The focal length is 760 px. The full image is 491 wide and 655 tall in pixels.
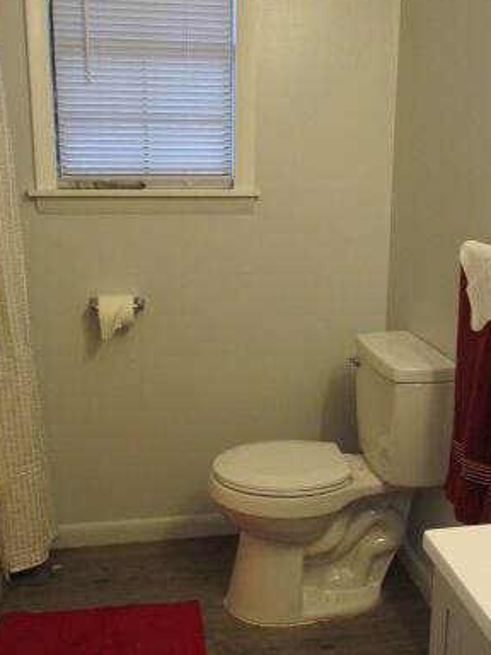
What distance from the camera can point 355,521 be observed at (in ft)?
7.83

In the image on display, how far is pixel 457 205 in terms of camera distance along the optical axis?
2.10m

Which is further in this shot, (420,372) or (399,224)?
(399,224)

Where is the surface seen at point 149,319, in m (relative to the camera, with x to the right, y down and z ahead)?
(-0.33, -0.03, 2.61)

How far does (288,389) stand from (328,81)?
1069 mm

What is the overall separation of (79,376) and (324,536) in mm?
983

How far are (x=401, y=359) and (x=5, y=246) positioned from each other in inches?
46.8

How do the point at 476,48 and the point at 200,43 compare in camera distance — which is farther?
the point at 200,43

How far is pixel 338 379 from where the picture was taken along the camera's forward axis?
109 inches

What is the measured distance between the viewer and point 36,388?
95.2 inches

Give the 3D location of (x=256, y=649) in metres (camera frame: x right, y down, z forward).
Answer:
(0.03, 0.92, 2.16)

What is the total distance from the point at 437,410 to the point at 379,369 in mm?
206

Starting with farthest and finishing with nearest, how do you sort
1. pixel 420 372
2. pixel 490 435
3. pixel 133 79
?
pixel 133 79
pixel 420 372
pixel 490 435

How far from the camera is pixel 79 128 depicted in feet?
8.17

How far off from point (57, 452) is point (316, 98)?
1496 millimetres

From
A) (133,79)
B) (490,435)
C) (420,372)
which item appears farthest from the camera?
(133,79)

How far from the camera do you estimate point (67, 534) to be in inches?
108

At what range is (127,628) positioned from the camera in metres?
2.25

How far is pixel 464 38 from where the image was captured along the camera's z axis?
204 cm

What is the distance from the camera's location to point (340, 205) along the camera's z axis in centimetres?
263

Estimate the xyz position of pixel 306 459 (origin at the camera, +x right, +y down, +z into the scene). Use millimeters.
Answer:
(184, 400, 2297)

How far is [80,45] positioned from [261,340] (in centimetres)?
112
